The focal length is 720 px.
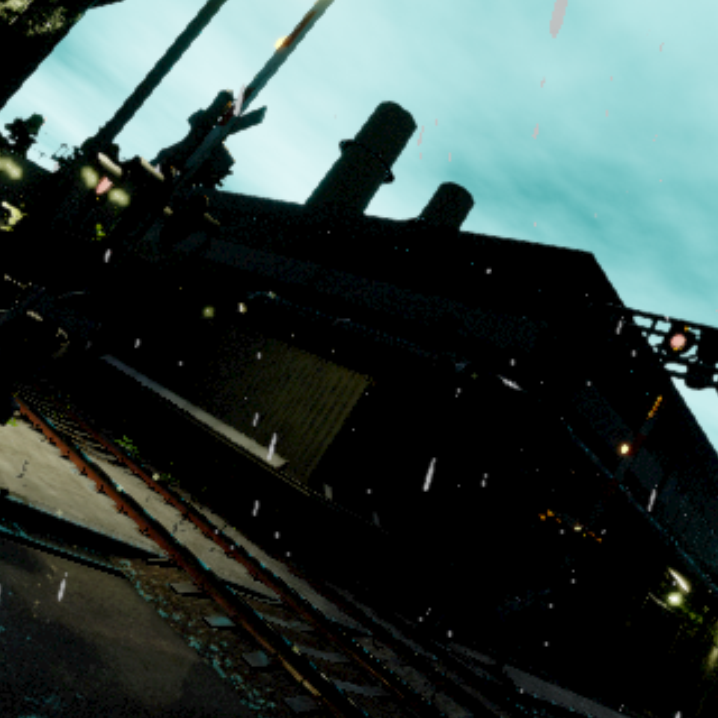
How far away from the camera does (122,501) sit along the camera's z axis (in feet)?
36.6

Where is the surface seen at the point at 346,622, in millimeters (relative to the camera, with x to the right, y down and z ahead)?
(-87, 4319, 11988)

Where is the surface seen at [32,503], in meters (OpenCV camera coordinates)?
(-3.42, 1.57, 8.50)

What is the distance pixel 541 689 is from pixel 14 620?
15.8m

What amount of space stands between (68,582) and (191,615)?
133cm

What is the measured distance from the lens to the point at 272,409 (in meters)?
17.3

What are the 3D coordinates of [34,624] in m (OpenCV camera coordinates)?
(-2.46, 2.09, 6.17)

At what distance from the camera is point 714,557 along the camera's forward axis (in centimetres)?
3201

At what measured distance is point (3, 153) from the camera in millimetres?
68649

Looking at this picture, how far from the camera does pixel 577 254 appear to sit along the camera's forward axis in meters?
19.9

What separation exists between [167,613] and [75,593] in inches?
39.5

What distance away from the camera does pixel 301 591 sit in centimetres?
1274

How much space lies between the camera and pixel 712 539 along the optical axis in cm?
3132

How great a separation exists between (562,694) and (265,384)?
12.3 meters

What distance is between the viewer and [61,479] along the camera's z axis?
1084 cm

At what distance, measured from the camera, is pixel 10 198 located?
65.7 metres

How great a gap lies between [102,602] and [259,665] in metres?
1.65
